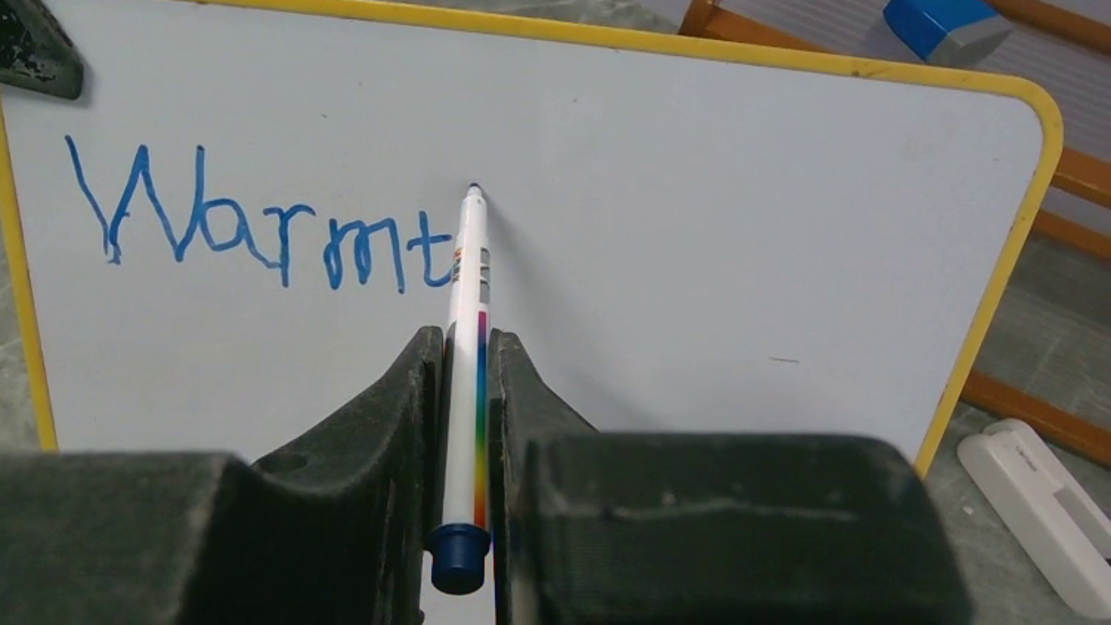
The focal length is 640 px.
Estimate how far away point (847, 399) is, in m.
0.24
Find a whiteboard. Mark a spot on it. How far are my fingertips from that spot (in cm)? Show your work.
Where the fingertips would meet: pixel (471, 348), depth: about 14.9 cm
Whiteboard: pixel (764, 203), depth: about 21.2 cm
Forward = object depth - fingertip depth = 21.2 - 14.9 = 6.3 cm
Right of the fingertips: about 9.5 cm
Down from the fingertips: about -4.0 cm
Total distance = sqrt(forward^2 + right^2 + down^2) = sqrt(6.3^2 + 9.5^2 + (-4.0)^2) = 12.1 cm
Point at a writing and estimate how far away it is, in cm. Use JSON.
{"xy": [220, 226], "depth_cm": 21.6}
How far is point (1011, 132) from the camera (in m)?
0.20
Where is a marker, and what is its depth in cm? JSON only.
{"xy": [460, 537], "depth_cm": 9.8}
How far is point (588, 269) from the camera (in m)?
0.22
